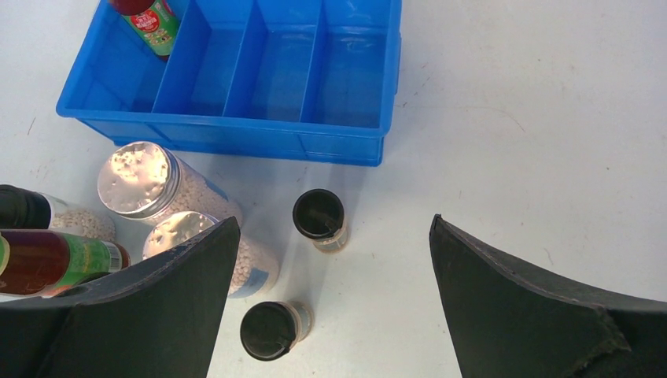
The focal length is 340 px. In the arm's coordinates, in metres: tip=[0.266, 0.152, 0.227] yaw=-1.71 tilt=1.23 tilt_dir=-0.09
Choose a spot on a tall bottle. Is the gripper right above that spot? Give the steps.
Tall bottle: pixel (49, 259)
Where the gripper would land: (357, 274)
Offset right in the image ~ -0.236 m
Offset up in the image ~ 0.001 m
Image right, in the arm's axes = (cos(yaw), sin(yaw)) = (cos(-1.71), sin(-1.71)) = (-0.139, -0.990)
Image up, in the arm's axes = (-sin(yaw), cos(yaw)) = (0.990, -0.139)
Move = offset right * image right + offset up * image up = -0.236 * (-0.139, -0.990) + 0.001 * (0.990, -0.139) = (0.034, 0.234) m
Target = tip + move = (0.266, 0.152) + (0.034, 0.234) = (0.300, 0.386) m
Length of the move = sqrt(0.034**2 + 0.234**2) = 0.236 m
Lined up (within 0.02 m)? 0.236 >= 0.02, so no
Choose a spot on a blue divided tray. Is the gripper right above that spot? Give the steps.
Blue divided tray: pixel (274, 84)
Where the gripper would land: (357, 274)
Offset right in the image ~ -0.102 m
Offset up in the image ~ 0.234 m
Image right, in the arm's axes = (cos(yaw), sin(yaw)) = (cos(-1.71), sin(-1.71)) = (-0.139, -0.990)
Image up, in the arm's axes = (-sin(yaw), cos(yaw)) = (0.990, -0.139)
Move = offset right * image right + offset up * image up = -0.102 * (-0.139, -0.990) + 0.234 * (0.990, -0.139) = (0.246, 0.068) m
Target = tip + move = (0.266, 0.152) + (0.246, 0.068) = (0.512, 0.220) m
Length of the move = sqrt(0.246**2 + 0.068**2) = 0.255 m
Lined up (within 0.02 m)? 0.255 >= 0.02, so no
